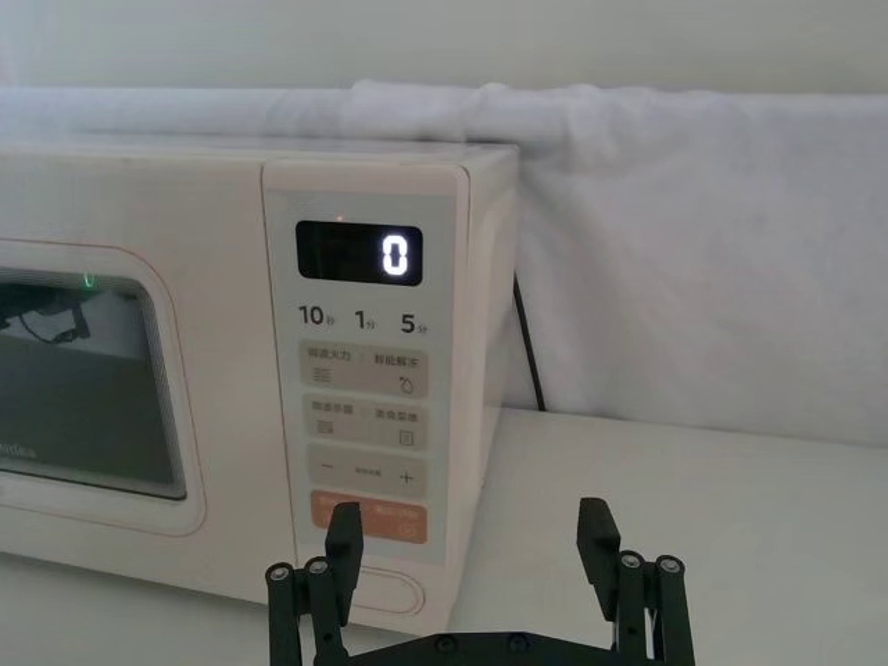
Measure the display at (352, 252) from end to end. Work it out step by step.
Actual size ≈ 5.1 cm
Edges: (297, 248), (422, 257)
Size in pixels = √((422 − 297)² + (257 − 248)²) = 125 px
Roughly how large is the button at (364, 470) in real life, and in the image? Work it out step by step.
Actual size ≈ 5.5 cm
Edges: (310, 462), (425, 480)
Size in pixels = √((425 − 310)² + (480 − 462)²) = 116 px
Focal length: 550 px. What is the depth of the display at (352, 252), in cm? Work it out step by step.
Depth = focal length × actual size / size in pixels = 550 × 5.1 / 125 = 22.4 cm
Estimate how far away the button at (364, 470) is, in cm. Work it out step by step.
Depth = focal length × actual size / size in pixels = 550 × 5.5 / 116 = 26.1 cm
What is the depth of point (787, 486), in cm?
43.9
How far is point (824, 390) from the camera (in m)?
0.485
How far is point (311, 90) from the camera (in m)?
0.489
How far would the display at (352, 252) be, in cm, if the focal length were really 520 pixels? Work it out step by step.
Depth = focal length × actual size / size in pixels = 520 × 5.1 / 125 = 21.2 cm
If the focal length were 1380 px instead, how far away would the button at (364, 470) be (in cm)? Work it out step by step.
Depth = focal length × actual size / size in pixels = 1380 × 5.5 / 116 = 65.4 cm
